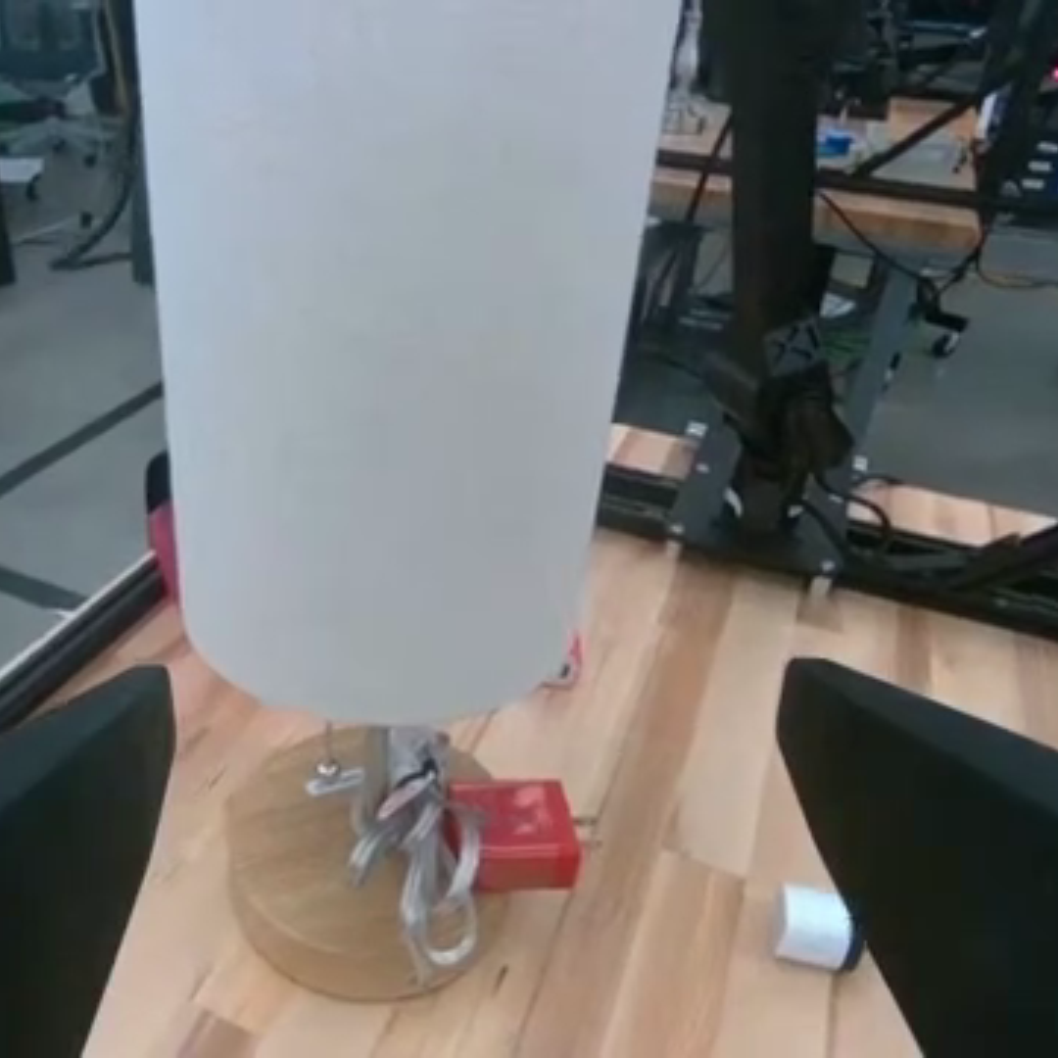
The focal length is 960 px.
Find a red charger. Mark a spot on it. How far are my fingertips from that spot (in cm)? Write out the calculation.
Where the fingertips would meet: at (491, 706), depth ≈ 11.0 cm
Red charger: at (530, 836), depth ≈ 43.0 cm
Ahead = object depth − fingertip depth = 43.0 − 11.0 = 32.0 cm
Right of the fingertips ≈ 4.7 cm
Down from the fingertips ≈ 11.5 cm
Distance = √(ahead² + right² + down²) = √(32.0² + 4.7² + 11.5²) = 34.3 cm
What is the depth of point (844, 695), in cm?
9.5
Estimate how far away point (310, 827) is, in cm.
46.2
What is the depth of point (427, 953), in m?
0.390
